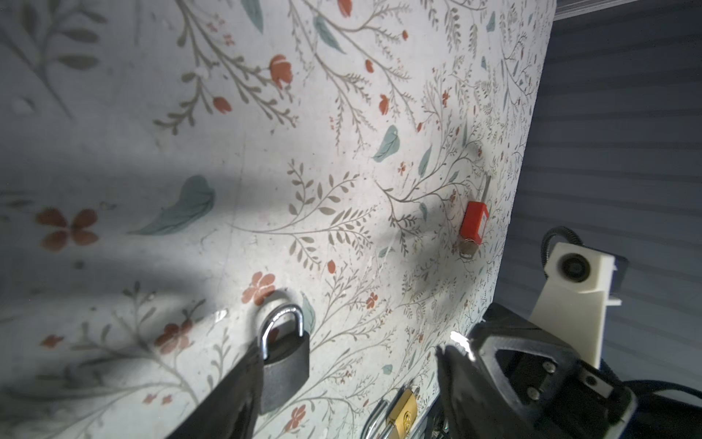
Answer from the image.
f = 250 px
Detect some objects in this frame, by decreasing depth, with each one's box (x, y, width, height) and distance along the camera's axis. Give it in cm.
- red screwdriver: [459, 175, 32, 83]; 32.5 cm
- yellow padlock: [381, 389, 37, 50]; 26.9 cm
- gray metal padlock: [259, 304, 51, 110]; 12.6 cm

